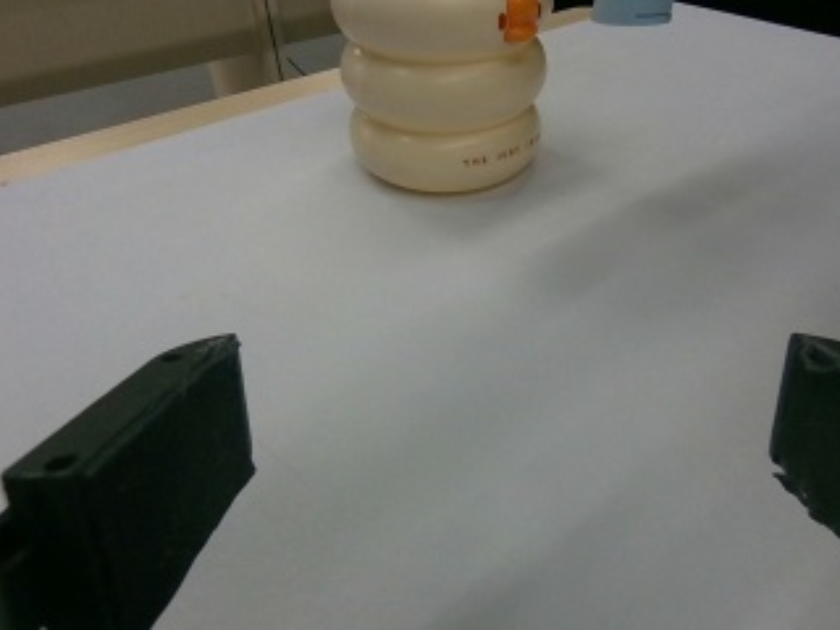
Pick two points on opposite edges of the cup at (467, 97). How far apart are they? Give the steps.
Physical span ≈ 9.0 cm
Opposite edges: (350, 97), (536, 97)
Apparent span = 536 - 350 = 186 px
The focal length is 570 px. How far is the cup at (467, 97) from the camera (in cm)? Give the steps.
Distance = focal length × physical span / apparent span = 570 × 9.0 / 186 = 27.6 cm
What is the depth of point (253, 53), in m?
1.571
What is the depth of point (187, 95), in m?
1.508
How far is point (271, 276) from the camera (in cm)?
24.8
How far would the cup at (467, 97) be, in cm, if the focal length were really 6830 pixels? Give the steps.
Distance = focal length × physical span / apparent span = 6830 × 9.0 / 186 = 330.5 cm
